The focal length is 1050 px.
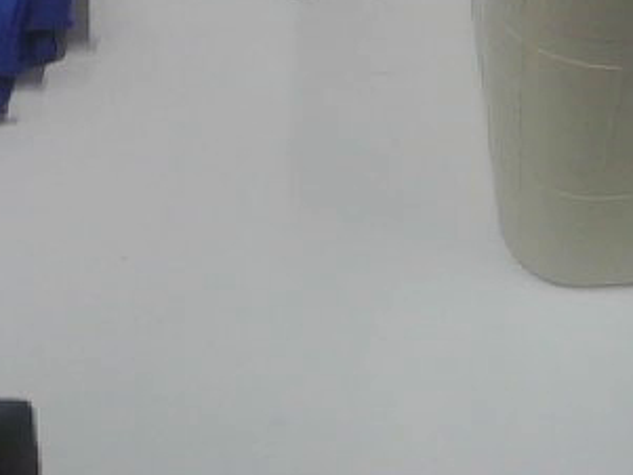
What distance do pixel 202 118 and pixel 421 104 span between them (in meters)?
0.103

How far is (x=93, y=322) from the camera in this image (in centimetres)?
44.0

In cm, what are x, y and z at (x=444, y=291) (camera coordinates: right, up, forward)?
(5.3, -2.2, 43.2)

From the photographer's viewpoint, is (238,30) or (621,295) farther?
(238,30)

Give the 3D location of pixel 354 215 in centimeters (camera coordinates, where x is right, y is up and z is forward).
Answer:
(1.7, 1.0, 46.1)

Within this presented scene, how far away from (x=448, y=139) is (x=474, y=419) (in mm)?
143

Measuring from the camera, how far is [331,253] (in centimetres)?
44.9

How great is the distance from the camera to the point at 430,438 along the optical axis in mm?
394

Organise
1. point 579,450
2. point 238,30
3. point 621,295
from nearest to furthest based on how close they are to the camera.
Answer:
point 579,450
point 621,295
point 238,30

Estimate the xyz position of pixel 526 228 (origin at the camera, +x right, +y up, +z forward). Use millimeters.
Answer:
(82, 4, 406)

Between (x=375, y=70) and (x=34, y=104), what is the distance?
16.2 cm

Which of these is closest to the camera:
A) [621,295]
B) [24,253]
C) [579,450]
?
[579,450]

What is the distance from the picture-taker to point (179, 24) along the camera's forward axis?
21.50 inches

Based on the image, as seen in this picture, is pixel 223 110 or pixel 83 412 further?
pixel 223 110

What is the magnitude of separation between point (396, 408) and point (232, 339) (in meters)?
0.073

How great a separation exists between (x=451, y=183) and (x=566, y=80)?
0.146 m

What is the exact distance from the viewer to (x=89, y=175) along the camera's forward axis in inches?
19.24

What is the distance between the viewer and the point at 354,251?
449 millimetres

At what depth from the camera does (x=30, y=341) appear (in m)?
0.438

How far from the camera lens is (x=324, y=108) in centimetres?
50.2

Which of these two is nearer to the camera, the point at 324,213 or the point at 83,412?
the point at 83,412

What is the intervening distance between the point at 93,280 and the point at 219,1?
0.587 ft

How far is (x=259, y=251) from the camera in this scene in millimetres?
454
